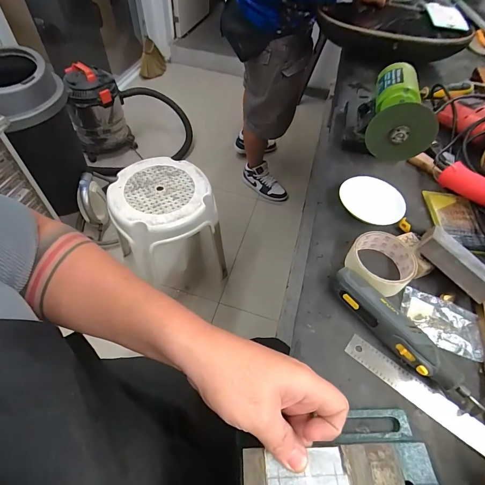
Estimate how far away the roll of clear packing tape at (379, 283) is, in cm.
42.6
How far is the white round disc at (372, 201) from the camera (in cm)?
49.0
